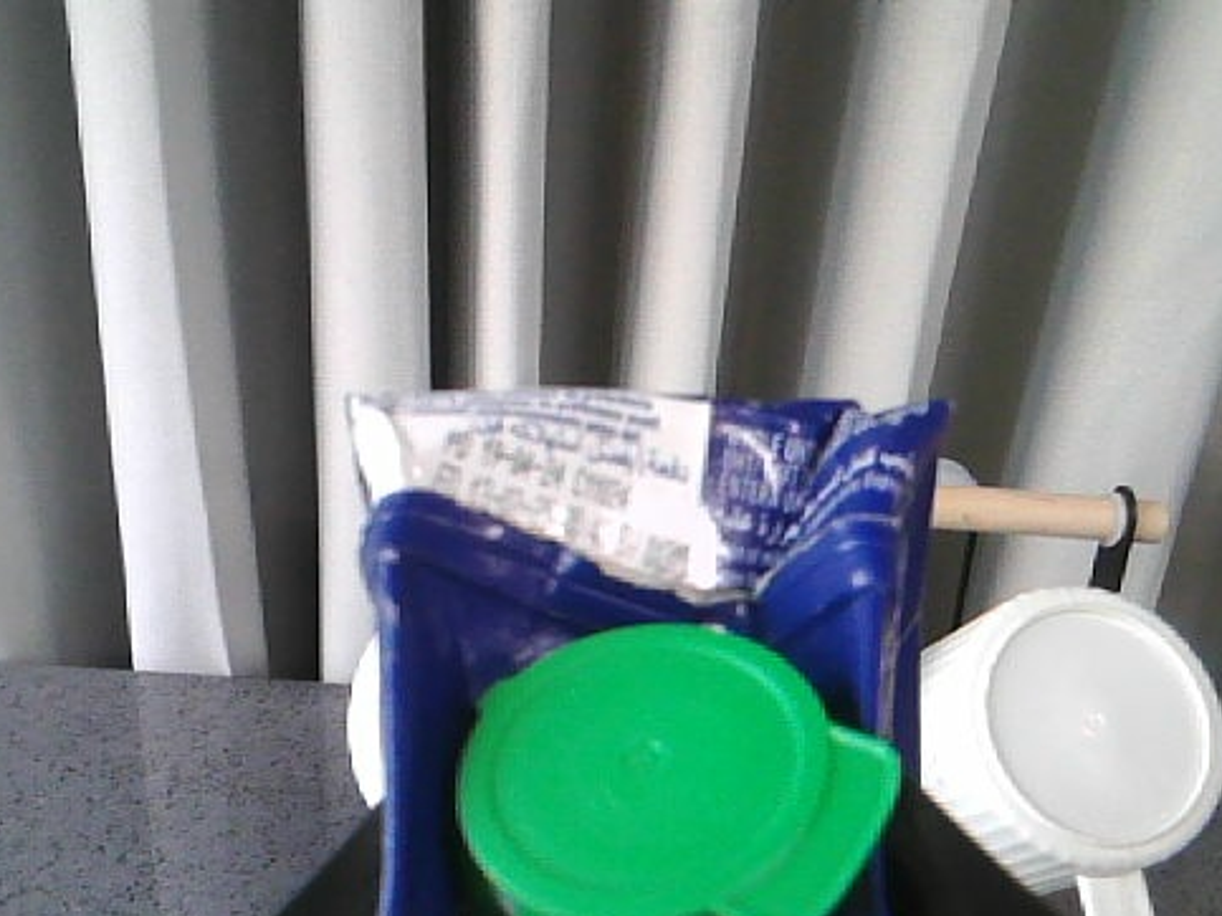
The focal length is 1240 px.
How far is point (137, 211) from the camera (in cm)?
46.2
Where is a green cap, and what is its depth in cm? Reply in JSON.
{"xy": [646, 798], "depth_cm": 8.9}
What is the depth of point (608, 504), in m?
0.10
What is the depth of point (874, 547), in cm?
9.9
